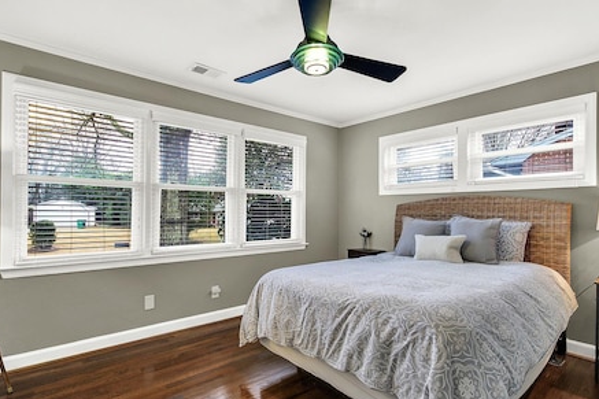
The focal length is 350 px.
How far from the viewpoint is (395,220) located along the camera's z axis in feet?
14.8

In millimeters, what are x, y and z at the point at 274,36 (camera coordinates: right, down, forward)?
(-195, -1262, 2810)

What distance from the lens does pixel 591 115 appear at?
319cm

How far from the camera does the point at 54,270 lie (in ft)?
9.50

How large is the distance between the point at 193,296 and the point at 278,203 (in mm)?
1631

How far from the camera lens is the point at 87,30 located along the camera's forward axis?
274cm

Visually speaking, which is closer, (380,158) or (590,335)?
(590,335)

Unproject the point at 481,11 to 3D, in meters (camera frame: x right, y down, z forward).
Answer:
(1.24, -1.27, 2.49)

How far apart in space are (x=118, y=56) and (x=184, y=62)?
1.86 ft

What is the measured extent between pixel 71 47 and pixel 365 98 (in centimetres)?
296

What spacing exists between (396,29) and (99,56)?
255 centimetres

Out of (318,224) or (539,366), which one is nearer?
(539,366)

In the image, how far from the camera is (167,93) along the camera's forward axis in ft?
12.0

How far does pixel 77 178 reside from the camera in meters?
3.06

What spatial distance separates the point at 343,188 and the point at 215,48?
9.52ft

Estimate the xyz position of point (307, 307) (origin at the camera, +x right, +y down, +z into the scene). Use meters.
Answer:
(0.05, 0.72, 2.30)

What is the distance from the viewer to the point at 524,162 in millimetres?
3648

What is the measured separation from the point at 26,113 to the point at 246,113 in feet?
7.10

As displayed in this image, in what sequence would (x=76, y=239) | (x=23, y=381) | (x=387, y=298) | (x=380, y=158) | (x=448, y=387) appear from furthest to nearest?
(x=380, y=158) > (x=76, y=239) > (x=23, y=381) > (x=387, y=298) > (x=448, y=387)

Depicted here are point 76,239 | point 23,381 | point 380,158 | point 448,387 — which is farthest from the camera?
point 380,158

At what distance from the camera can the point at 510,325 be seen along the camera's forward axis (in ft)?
6.21

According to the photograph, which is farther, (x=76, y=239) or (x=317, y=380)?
(x=76, y=239)

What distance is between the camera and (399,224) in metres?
4.43
